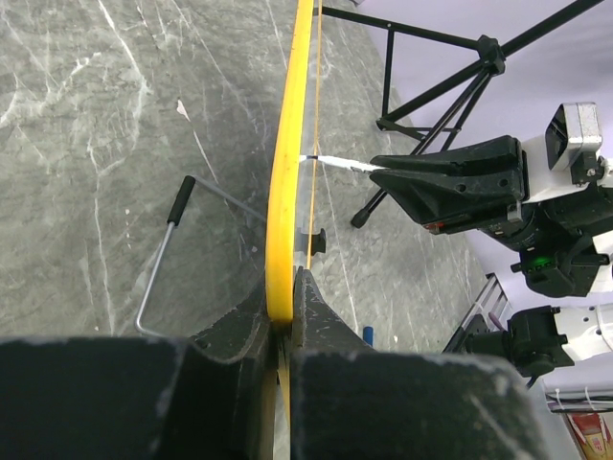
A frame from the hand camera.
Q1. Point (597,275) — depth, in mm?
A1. 393 mm.

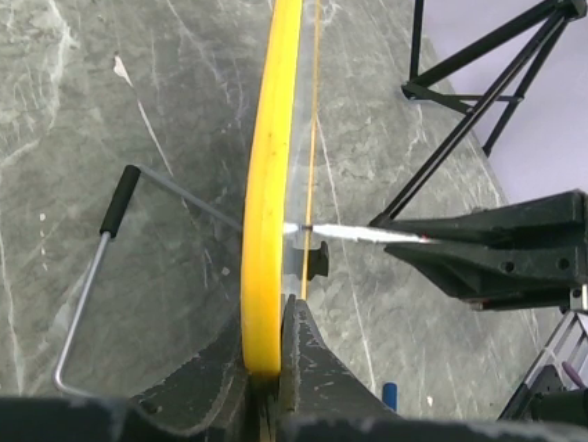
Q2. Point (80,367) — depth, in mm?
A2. 288 mm.

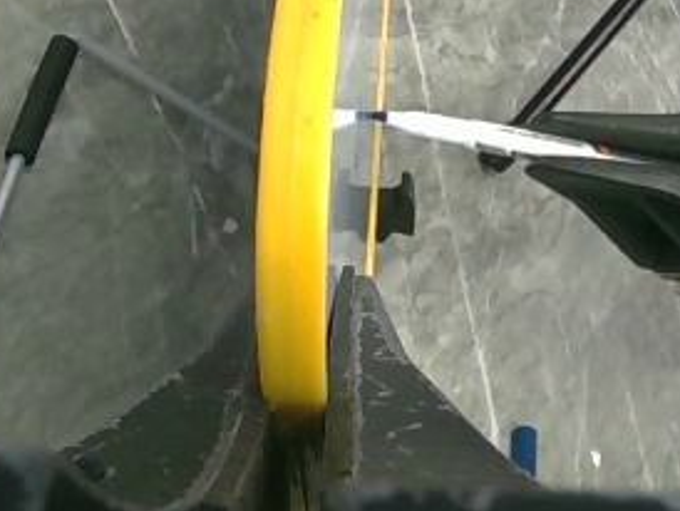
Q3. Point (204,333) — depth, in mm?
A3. 366 mm.

